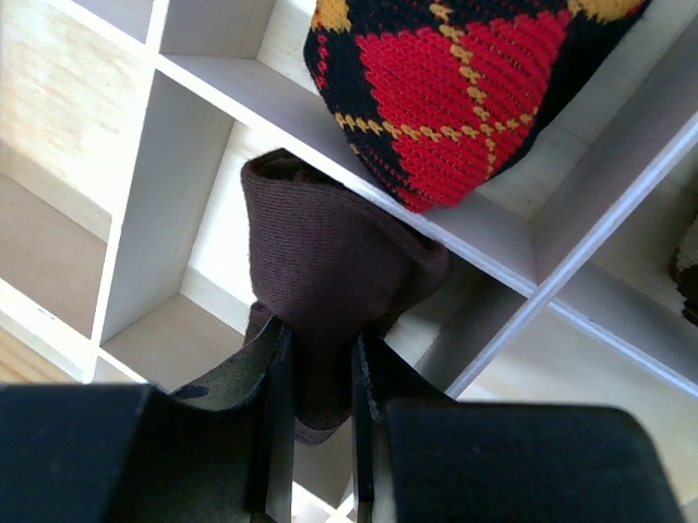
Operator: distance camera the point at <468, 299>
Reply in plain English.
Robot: About 14.9 cm from the camera.
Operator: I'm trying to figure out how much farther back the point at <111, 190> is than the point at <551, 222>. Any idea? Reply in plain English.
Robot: Roughly 7.3 cm farther from the camera.
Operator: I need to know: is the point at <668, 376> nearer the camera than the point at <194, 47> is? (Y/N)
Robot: Y.
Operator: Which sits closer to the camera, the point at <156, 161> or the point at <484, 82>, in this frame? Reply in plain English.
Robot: the point at <484, 82>
